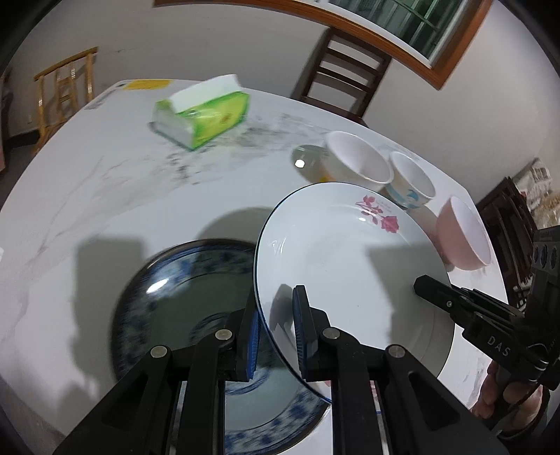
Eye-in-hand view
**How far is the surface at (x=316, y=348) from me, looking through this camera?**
0.073 m

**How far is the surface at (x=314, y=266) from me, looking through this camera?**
0.150 m

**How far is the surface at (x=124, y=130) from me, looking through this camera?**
0.267 m

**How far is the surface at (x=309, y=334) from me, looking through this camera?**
0.079 m

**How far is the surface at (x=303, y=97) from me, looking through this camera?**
0.880 m

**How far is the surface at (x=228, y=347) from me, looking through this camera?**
0.074 m

